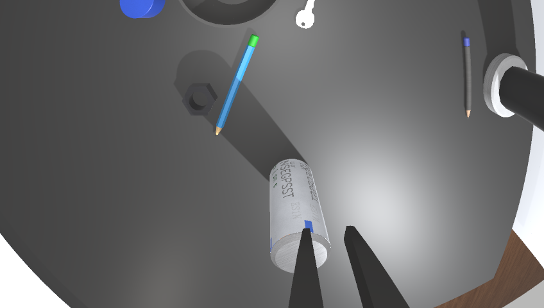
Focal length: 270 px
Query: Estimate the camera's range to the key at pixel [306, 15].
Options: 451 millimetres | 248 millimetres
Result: 248 millimetres
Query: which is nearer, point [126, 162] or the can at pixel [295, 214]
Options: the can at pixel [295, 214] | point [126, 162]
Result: the can at pixel [295, 214]
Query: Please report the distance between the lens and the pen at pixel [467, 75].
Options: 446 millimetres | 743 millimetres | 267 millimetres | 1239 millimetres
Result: 267 millimetres
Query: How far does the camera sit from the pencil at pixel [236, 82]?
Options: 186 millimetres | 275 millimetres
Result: 275 millimetres
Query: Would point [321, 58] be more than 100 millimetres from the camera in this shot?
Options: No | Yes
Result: Yes
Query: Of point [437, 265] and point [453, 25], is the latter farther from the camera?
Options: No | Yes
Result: No
